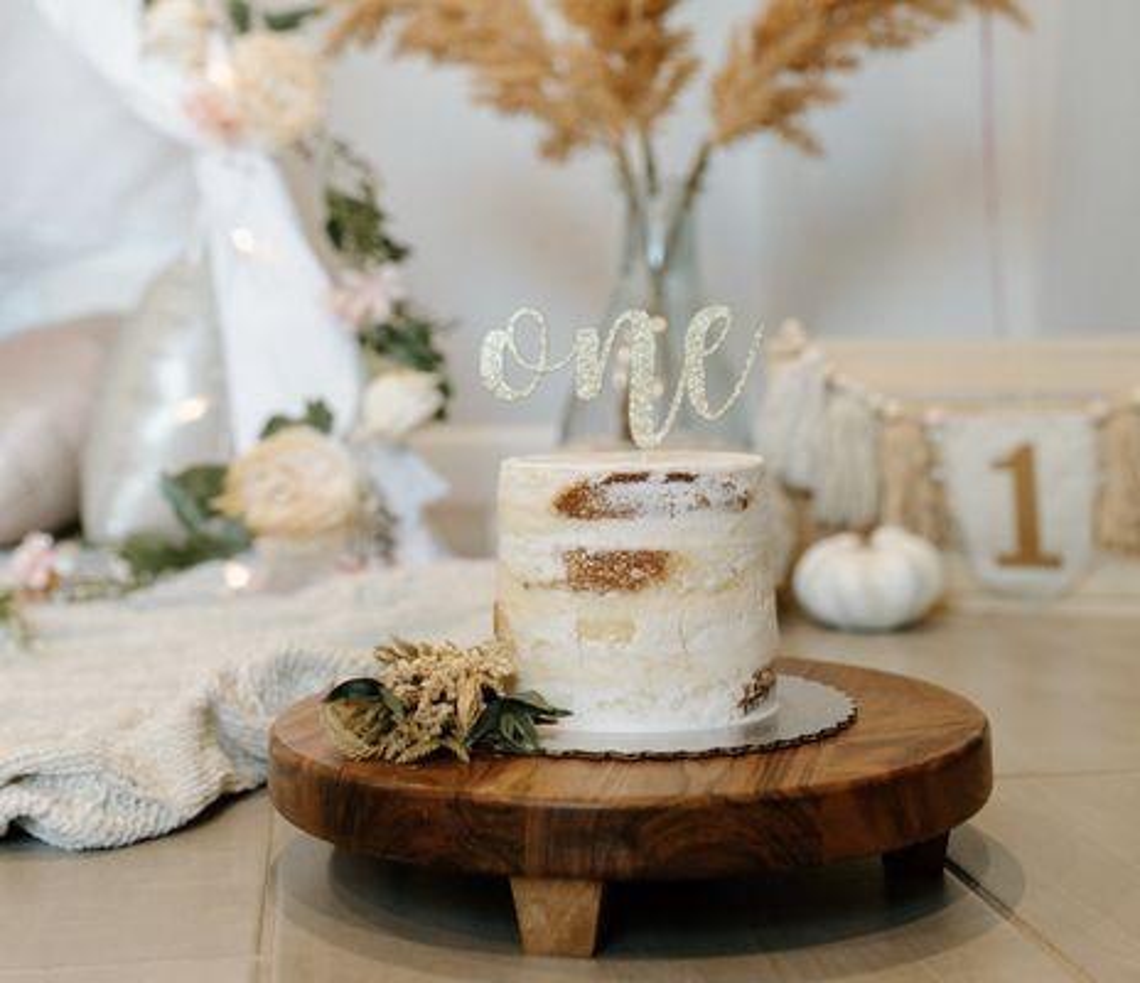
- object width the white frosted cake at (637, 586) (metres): 0.129
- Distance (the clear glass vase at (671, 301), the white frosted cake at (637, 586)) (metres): 0.913
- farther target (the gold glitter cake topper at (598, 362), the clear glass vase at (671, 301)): clear glass vase
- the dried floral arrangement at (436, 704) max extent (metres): 0.099
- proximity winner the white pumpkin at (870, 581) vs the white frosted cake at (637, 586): white frosted cake
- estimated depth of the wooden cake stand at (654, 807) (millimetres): 973
